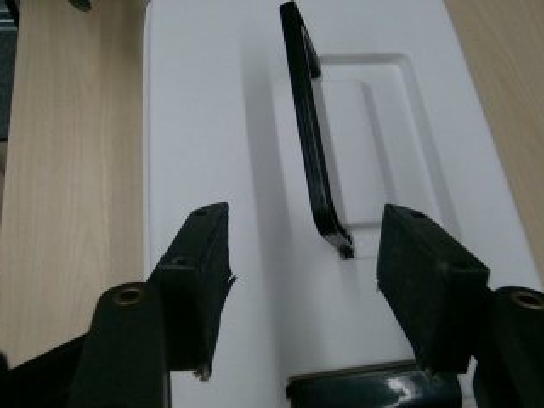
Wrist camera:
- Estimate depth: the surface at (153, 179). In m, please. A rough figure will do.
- About 0.17 m.
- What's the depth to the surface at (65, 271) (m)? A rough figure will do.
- The camera is 0.29 m from the surface at (65, 271).
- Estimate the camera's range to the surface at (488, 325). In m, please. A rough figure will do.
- The depth is 0.07 m.
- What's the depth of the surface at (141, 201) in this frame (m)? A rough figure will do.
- 0.31 m or so.
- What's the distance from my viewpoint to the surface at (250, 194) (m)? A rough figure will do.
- Roughly 0.17 m from the viewpoint.
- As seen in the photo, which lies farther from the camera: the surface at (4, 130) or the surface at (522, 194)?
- the surface at (4, 130)
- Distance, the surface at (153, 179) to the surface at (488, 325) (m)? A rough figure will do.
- ~0.14 m
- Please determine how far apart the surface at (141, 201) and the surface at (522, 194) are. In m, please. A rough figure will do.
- About 0.35 m, straight-line.
